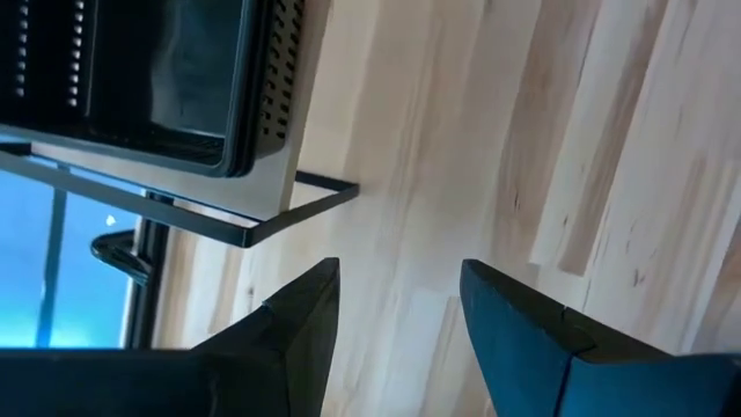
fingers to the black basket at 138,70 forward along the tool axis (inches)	5.5
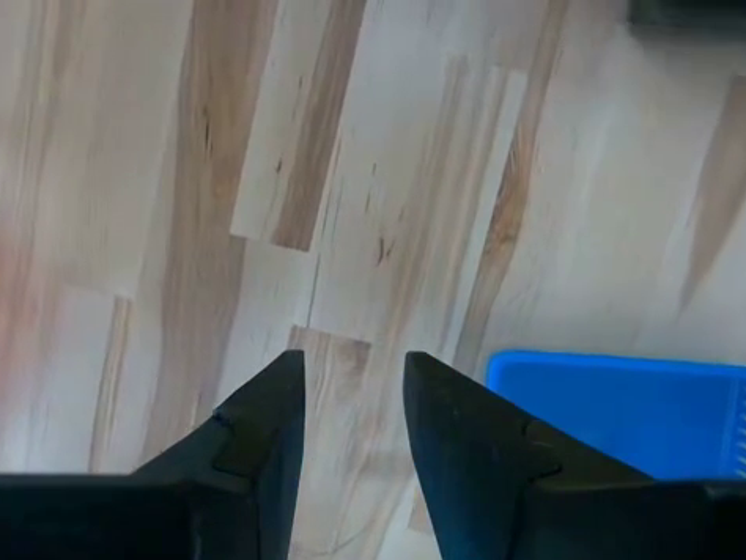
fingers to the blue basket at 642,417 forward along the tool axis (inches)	5.2
